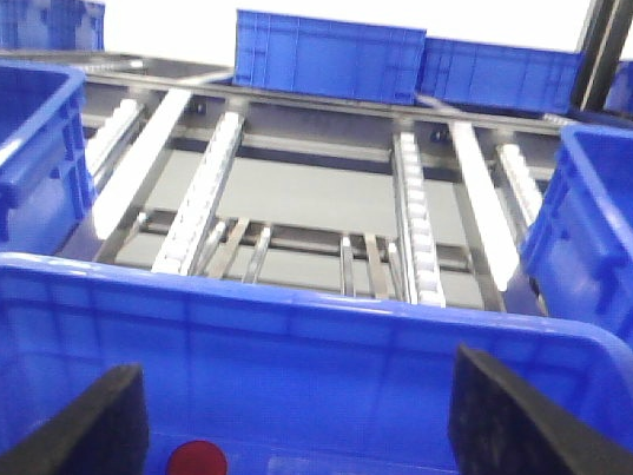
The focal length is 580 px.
1. How far laterally do the gripper fingers have to travel to be aligned with the red-capped button at pixel (197, 466)? (Unit: mm) Answer in a sentence.
The side offset from the fingertips to the red-capped button at pixel (197, 466) works out to 61 millimetres left.
2. From the hand camera, give the red-capped button at pixel (197, 466)'s vertical offset from the gripper centerline. (Unit: mm) Answer in a sentence.
To bring the jaws onto the red-capped button at pixel (197, 466) vertically in the wrist view, the gripper should travel 193 millimetres down.
3. Estimate how much forward motion is left before the fingertips draw level with the red-capped button at pixel (197, 466). (Unit: mm) Answer in a sentence.
Measured along the approach axis, the fingertips are short of the red-capped button at pixel (197, 466) by 199 millimetres.
